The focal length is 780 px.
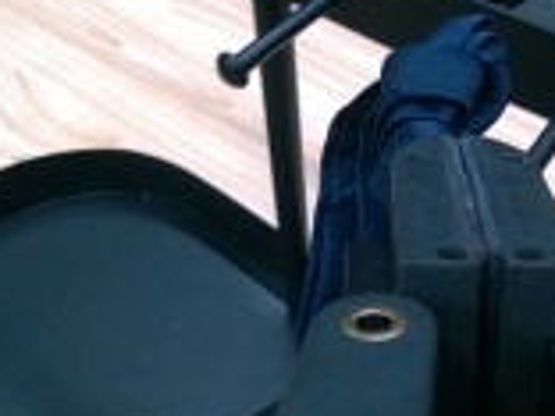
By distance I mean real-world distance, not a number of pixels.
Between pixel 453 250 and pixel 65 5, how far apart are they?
505 mm

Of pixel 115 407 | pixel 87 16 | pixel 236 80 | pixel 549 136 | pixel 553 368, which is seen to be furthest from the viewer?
pixel 87 16

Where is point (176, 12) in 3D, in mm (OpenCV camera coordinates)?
(-65, -131, 525)

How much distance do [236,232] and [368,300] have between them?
289 mm

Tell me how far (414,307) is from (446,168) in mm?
31

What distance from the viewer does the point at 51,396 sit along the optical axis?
1.080 feet

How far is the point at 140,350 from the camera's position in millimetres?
339

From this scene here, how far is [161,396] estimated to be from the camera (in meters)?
0.323

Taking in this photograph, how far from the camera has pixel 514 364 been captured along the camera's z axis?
0.080 m

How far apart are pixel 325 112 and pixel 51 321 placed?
0.602 ft

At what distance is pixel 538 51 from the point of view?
0.163 m

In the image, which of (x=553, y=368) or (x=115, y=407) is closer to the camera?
(x=553, y=368)

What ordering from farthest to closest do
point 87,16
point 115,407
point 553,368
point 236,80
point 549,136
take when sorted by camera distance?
1. point 87,16
2. point 115,407
3. point 236,80
4. point 549,136
5. point 553,368

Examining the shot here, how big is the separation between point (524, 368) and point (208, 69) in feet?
1.368

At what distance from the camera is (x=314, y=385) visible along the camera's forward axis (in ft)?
0.214

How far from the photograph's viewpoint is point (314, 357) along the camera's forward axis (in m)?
0.069

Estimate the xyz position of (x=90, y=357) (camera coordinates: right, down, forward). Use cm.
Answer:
(-7.6, 6.2, 33.9)

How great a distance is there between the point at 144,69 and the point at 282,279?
0.683 ft

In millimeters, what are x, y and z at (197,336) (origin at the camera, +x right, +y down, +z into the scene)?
(-32, 54, 341)

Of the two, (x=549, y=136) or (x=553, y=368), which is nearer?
(x=553, y=368)

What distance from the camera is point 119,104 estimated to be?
1.513 feet

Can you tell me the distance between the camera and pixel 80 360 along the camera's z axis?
1.113 ft
